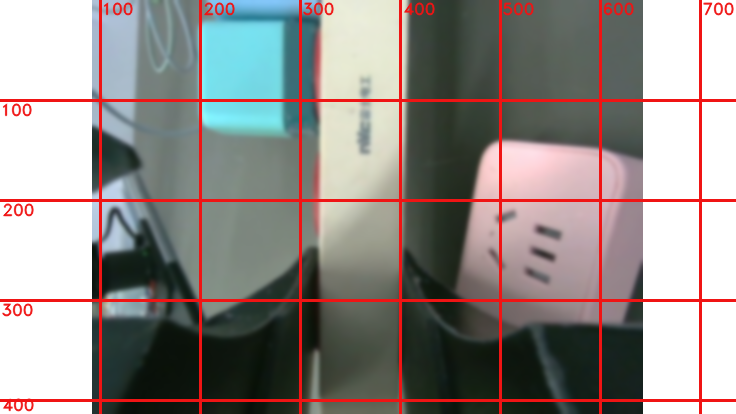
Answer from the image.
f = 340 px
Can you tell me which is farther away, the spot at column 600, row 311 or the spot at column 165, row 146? the spot at column 165, row 146
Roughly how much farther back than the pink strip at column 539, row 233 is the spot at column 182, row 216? 34.6cm
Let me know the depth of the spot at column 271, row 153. 26.2cm
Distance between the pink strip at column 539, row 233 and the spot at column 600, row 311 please 2.4cm
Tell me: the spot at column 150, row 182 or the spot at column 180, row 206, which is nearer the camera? the spot at column 180, row 206
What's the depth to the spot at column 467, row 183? 14.3cm
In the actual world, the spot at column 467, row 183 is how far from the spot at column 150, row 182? 58.5cm
